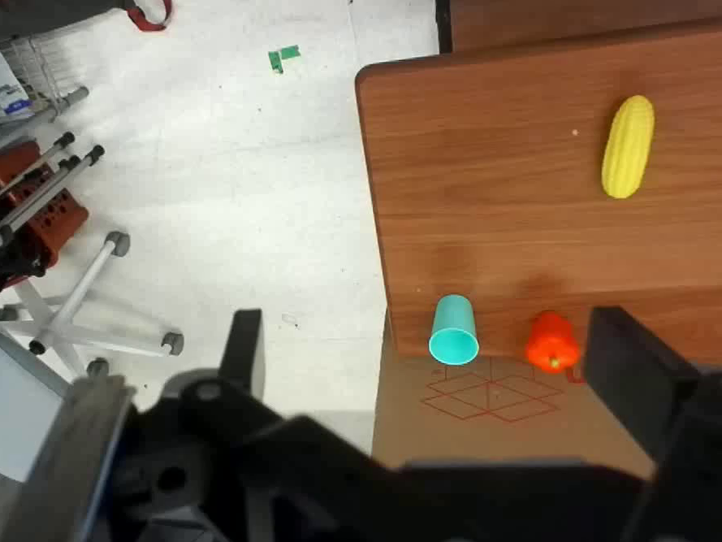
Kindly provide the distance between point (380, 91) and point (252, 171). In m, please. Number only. 1.029
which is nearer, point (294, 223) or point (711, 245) point (711, 245)
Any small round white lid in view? No.
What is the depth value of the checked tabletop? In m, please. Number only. No checked tabletop in view.
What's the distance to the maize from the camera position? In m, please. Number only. 0.546
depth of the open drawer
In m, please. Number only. Not in the image.
